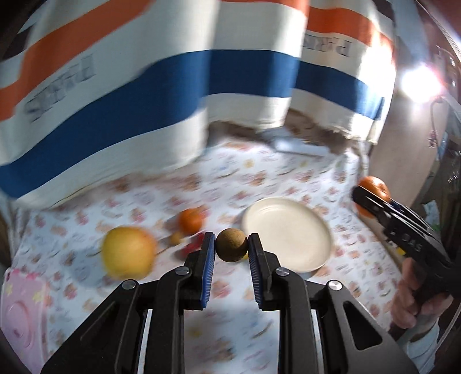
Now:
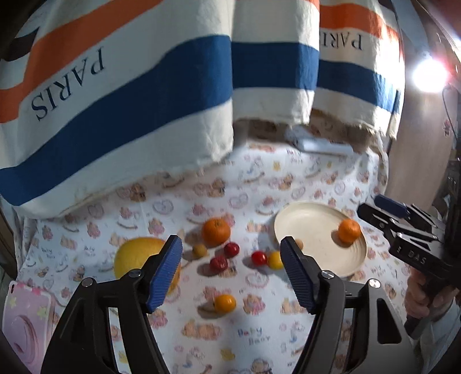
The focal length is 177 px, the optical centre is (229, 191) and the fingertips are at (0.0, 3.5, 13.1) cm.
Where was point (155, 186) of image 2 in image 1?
[138, 179]
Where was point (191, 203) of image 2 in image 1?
[169, 195]
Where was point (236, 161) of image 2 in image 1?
[211, 158]
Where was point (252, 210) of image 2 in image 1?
[225, 203]
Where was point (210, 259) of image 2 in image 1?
[183, 247]
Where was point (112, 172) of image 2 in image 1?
[98, 169]
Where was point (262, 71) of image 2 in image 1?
[236, 79]
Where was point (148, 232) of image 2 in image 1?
[130, 220]
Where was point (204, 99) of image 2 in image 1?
[169, 116]
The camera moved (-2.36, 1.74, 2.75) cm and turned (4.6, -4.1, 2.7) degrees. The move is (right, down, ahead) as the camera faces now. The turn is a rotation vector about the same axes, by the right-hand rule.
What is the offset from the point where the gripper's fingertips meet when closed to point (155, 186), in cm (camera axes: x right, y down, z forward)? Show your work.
Match in image 1: (138, 179)
Lens distortion: large, but it has little effect on this depth
Corrected for the turn = (138, 179) rotated by (-4.6, 4.1, -2.7) degrees = (153, 197)
Disparity in y = 197 - 186 = 11 px
Pixels from centre = 197 - 191 = 6 px
Depth = (focal length * move down - pixels from centre * move ahead) / disparity = (177 * 1.74 - 6 * 2.75) / 11 = (307.98 - 16.5) / 11 = 291.48 / 11 = 26.5 cm
Right of the camera: about -11.8 cm
Down from the camera: about -0.9 cm
Offset = (right, down, depth) - fingertips = (-11.8, -0.9, 26.5) - (0.0, 3.5, 13.1) = (-11.8, -4.4, 13.4) cm
Between the fingers? no
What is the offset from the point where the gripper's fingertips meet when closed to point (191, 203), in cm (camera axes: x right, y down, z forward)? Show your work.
Match in image 1: (169, 195)
Lens distortion: small
Corrected for the turn = (169, 195) rotated by (-4.6, 4.1, -2.7) degrees = (183, 212)
Disparity in y = 212 - 203 = 9 px, too small to triangulate
Depth: about 29.5 cm
Right of the camera: about -6.5 cm
Down from the camera: about 2.0 cm
Offset = (right, down, depth) - fingertips = (-6.5, 2.0, 29.5) - (0.0, 3.5, 13.1) = (-6.5, -1.5, 16.4) cm
Between the fingers? no
